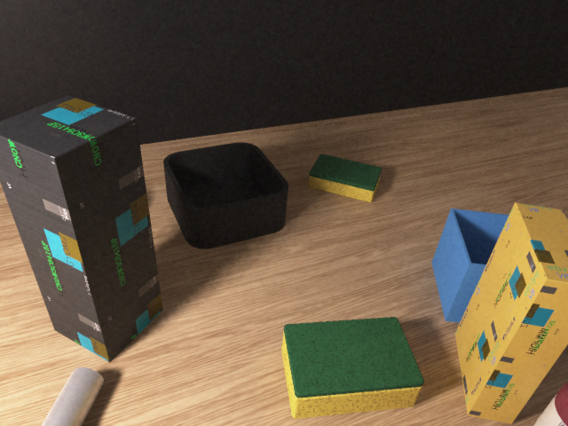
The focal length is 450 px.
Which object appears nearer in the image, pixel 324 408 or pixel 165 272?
pixel 324 408

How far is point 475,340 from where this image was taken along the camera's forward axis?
0.402 meters

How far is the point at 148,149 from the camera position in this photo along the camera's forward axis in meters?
0.719

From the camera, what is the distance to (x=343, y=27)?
867 millimetres

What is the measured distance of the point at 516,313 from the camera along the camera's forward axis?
0.329m

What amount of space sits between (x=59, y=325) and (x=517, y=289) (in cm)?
39.2

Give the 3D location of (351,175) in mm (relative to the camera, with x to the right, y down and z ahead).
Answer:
(96, -54, 647)

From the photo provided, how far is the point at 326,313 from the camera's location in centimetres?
47.3

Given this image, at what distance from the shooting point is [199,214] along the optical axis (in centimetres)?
50.9

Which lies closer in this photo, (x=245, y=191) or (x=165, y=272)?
(x=165, y=272)

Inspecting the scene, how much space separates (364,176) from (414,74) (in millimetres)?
470

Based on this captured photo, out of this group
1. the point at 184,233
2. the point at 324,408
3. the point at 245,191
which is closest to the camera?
the point at 324,408

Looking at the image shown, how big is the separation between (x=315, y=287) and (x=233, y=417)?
0.172 metres

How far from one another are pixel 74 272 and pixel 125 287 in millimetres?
53

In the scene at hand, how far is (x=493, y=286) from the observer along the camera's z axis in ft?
1.244

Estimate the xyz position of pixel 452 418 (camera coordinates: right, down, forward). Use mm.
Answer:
(144, 176, 389)

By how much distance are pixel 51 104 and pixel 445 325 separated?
0.418m

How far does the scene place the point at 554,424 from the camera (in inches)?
13.18

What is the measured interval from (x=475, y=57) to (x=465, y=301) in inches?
30.92

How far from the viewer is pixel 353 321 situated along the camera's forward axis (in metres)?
0.418

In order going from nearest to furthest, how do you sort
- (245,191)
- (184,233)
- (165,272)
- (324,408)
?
1. (324,408)
2. (165,272)
3. (184,233)
4. (245,191)

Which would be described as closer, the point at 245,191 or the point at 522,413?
the point at 522,413

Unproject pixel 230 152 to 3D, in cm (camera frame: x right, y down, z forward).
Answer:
(-7.5, -8.5, 63.6)
